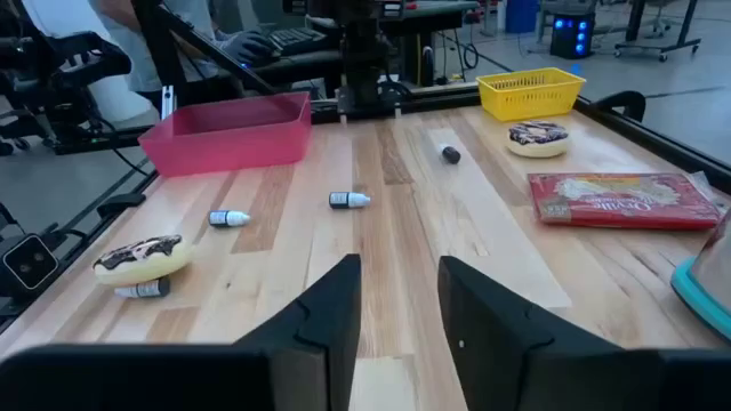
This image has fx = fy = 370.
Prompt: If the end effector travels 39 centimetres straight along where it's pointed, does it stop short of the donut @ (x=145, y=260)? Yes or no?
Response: no

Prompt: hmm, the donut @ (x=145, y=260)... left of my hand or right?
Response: Going by the photo, left.

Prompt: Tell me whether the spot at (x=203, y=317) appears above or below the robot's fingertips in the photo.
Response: In the photo, the spot at (x=203, y=317) is below the robot's fingertips.

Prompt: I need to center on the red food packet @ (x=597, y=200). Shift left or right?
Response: Right, no doubt.

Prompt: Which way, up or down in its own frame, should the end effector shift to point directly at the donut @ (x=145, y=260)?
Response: In the gripper's frame, pointing straight at the donut @ (x=145, y=260) requires the gripper to move down.

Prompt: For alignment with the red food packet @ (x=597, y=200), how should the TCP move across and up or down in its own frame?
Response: Move 0.230 metres to the right and 0.073 metres down.

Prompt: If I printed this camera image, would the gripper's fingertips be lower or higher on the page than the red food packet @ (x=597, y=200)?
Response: In the camera image, the gripper's fingertips appear lower than the red food packet @ (x=597, y=200).

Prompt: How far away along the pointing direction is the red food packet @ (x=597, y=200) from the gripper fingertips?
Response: Still 0.269 metres.

